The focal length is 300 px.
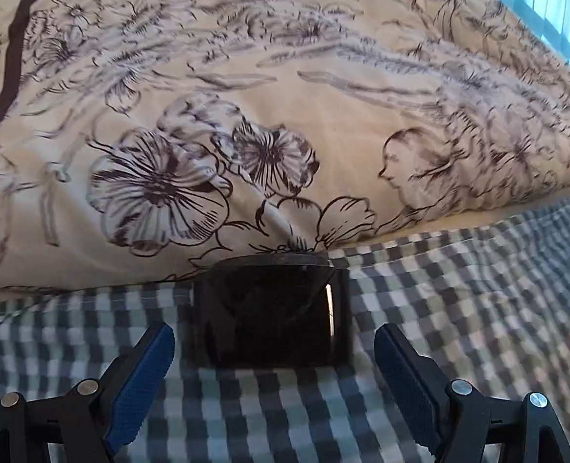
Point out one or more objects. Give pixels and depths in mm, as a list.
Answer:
- small glossy black box (273, 313): 123 mm
- floral quilt (235, 106): 162 mm
- checkered cloth (286, 448): 106 mm

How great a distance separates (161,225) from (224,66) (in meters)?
0.133

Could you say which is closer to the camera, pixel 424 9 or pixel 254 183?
pixel 254 183

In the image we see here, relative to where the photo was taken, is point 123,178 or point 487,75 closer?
point 123,178

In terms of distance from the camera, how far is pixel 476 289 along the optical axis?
15.7cm

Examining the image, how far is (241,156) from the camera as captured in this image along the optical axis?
0.485ft

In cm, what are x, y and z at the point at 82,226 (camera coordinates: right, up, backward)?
(-10.0, 0.4, -12.5)

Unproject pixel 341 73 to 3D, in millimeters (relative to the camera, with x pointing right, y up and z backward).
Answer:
(38, 104, -178)

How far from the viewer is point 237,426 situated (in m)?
0.113

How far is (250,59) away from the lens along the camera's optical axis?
0.200 m

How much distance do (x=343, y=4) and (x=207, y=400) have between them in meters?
0.419

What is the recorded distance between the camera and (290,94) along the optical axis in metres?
0.167

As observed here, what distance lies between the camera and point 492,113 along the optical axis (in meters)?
0.187

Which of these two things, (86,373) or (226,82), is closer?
(86,373)

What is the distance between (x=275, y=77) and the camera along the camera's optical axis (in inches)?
7.03

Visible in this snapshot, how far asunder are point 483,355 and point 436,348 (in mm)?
32

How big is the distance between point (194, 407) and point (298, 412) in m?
0.048

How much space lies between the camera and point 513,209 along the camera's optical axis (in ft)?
0.677
